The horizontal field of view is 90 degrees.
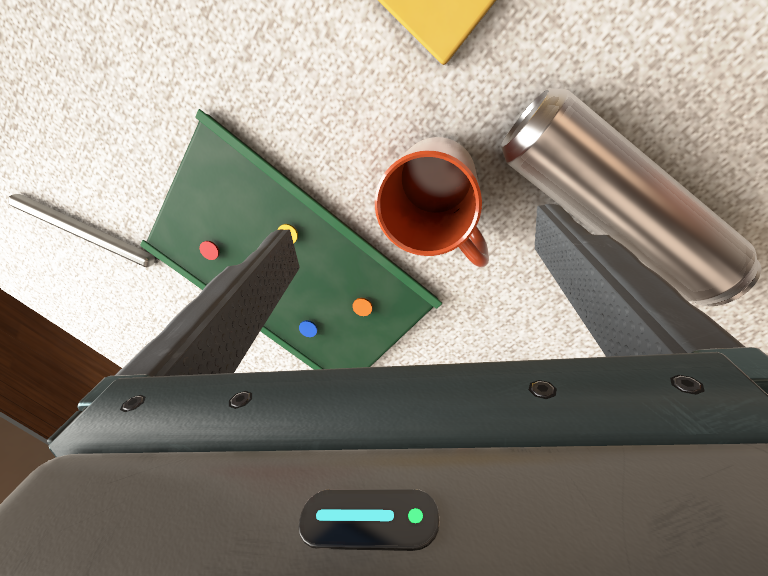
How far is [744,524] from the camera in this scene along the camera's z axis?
0.05 meters

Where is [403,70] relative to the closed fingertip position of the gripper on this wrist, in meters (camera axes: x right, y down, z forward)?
(0.002, -0.158, 0.118)

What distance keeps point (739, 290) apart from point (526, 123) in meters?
0.21

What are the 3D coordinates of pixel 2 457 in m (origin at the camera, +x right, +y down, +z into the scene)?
(-2.064, 0.917, 2.071)

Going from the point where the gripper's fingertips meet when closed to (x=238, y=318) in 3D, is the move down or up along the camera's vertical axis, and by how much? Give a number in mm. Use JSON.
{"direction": "down", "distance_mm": 38}

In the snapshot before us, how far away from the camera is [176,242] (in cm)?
43.6

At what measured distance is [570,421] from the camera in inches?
2.47

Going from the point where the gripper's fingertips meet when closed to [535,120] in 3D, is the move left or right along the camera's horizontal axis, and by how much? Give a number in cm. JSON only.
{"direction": "right", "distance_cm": 9.3}

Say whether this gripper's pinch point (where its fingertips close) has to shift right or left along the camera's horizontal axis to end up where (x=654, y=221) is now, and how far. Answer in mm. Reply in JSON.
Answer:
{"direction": "right", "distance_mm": 185}

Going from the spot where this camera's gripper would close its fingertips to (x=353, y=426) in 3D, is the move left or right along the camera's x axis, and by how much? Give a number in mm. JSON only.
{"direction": "left", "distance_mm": 20}

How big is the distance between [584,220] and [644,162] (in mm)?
55

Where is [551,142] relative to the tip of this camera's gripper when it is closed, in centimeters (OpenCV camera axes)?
(10.4, -7.7, 6.5)

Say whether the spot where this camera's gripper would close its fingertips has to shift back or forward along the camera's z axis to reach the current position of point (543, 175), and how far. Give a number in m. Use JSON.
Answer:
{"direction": "forward", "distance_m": 0.084}

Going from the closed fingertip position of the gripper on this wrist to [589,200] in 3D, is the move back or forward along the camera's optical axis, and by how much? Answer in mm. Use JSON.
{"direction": "forward", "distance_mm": 81}

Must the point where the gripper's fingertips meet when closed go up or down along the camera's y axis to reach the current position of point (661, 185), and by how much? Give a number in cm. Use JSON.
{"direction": "up", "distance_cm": 4.8}

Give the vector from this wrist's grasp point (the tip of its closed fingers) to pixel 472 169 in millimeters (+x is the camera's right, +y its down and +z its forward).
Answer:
(49, -59, 69)

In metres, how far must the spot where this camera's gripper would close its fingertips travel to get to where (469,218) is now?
0.10

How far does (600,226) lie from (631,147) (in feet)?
0.20

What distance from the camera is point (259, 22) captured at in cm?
32.8

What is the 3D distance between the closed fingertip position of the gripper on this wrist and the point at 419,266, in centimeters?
20.0
